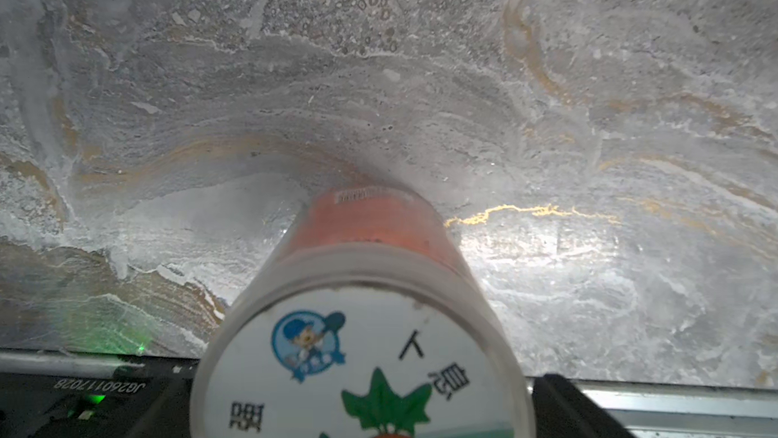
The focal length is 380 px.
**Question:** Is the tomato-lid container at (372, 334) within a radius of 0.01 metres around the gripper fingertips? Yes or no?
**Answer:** no

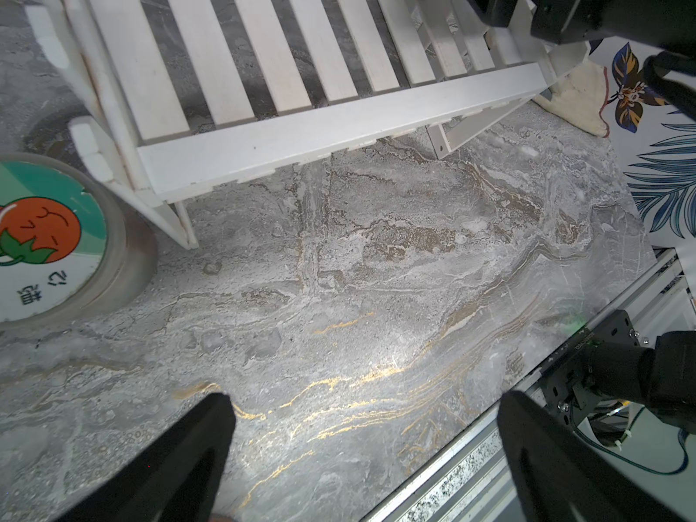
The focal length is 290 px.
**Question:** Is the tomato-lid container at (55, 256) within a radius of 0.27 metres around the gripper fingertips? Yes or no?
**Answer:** yes

